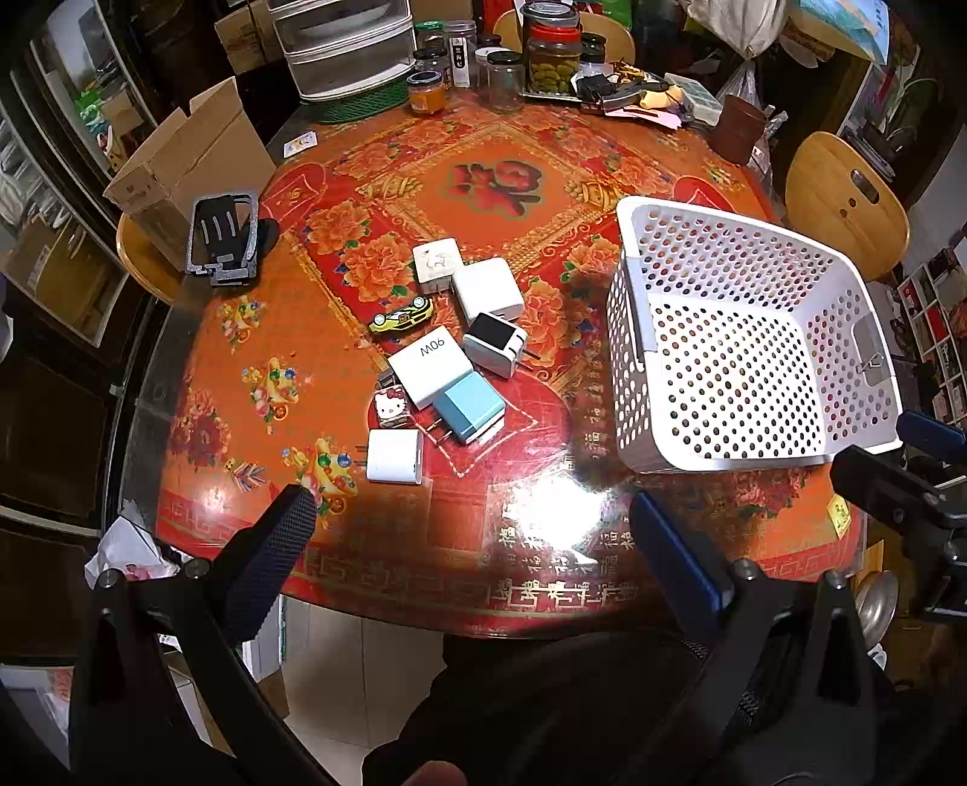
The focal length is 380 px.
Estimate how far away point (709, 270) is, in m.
0.313
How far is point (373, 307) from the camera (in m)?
0.386
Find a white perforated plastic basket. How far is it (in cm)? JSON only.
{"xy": [750, 356], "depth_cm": 32.0}
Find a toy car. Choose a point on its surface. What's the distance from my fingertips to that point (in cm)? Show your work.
Where the fingertips would meet: pixel (471, 479), depth ≈ 13.1 cm
Toy car: pixel (417, 312), depth ≈ 34.2 cm
Forward = object depth - fingertip depth = 34.2 - 13.1 = 21.1 cm
Right of the fingertips ≈ -5.0 cm
Down from the fingertips ≈ -9.9 cm
Total distance = √(forward² + right² + down²) = √(21.1² + (-5.0)² + (-9.9)²) = 23.8 cm
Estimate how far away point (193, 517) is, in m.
0.308
